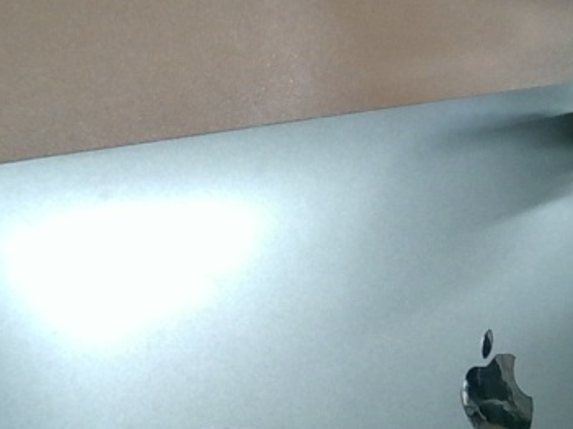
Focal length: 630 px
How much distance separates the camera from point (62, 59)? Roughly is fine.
around 0.18m

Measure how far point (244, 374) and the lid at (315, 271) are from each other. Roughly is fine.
around 0.04m

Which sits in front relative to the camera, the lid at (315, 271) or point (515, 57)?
the lid at (315, 271)

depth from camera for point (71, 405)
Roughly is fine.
around 0.15m

